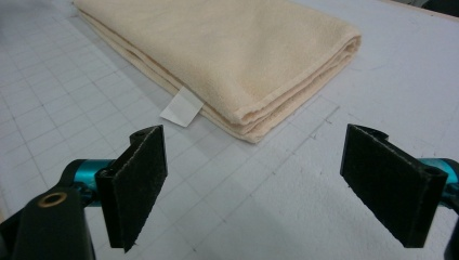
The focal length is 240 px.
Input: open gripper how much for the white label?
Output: 3.0 centimetres
